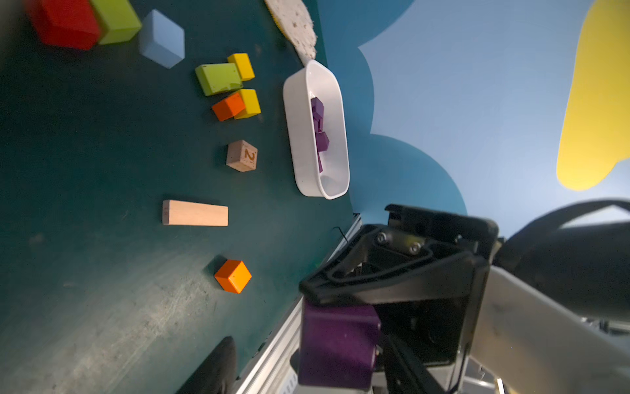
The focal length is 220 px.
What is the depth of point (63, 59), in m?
0.178
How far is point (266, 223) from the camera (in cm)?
37.5
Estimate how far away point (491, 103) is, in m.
0.528
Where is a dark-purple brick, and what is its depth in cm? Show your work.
Location: (339, 344)
Endpoints: (300, 343), (376, 348)
Apparent span = √((376 − 300)² + (348 − 343)²) = 76 px
True span ≈ 3.2 cm
Depth = focal length × true span ÷ apparent span = 220 × 3.2 ÷ 76 = 9.3 cm
